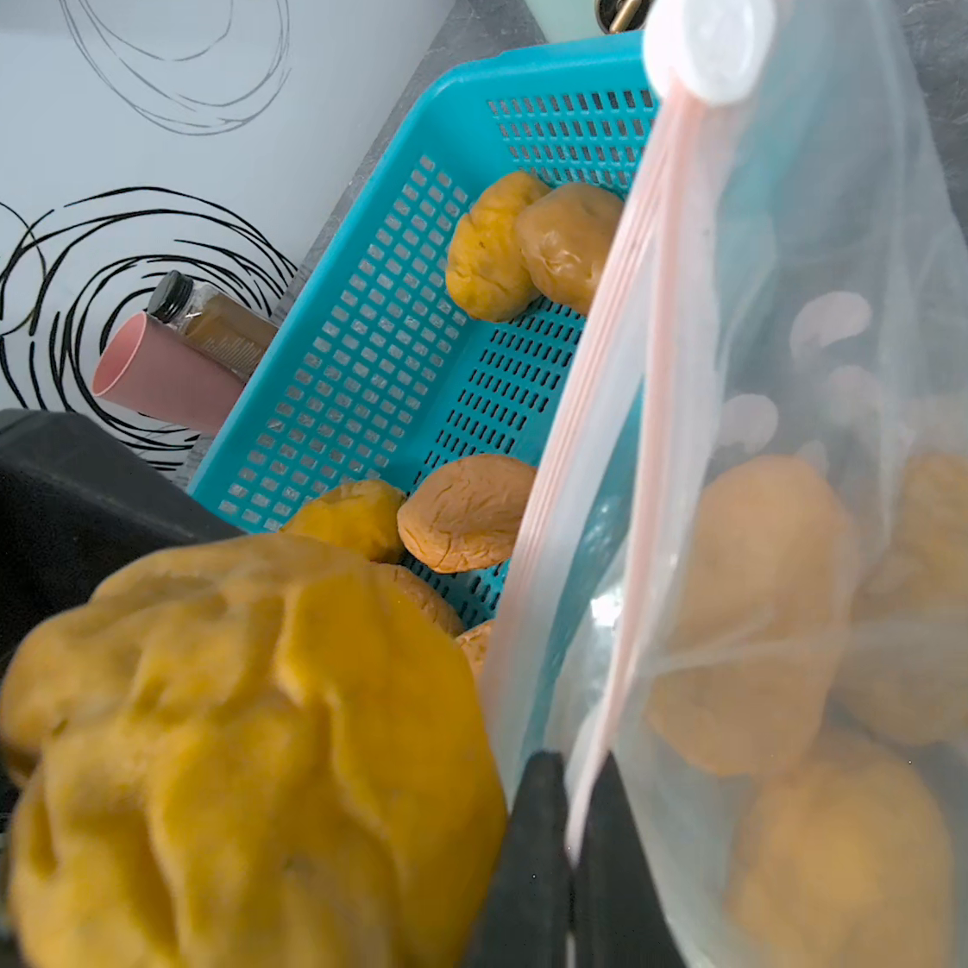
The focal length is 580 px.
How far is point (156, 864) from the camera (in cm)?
6.3
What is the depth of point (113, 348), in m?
0.52
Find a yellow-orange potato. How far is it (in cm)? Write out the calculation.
Position in the image: (460, 517)
Edge pixels: (443, 572), (479, 455)
Span in the image = sqrt((479 - 443)^2 + (572 - 455)^2) = 122 px
True span ≈ 5.9 cm
Depth = focal length * true span / span in the image = 580 * 5.9 / 122 = 28.0 cm
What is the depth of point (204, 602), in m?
0.08
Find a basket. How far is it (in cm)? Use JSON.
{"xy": [391, 387], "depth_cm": 39.4}
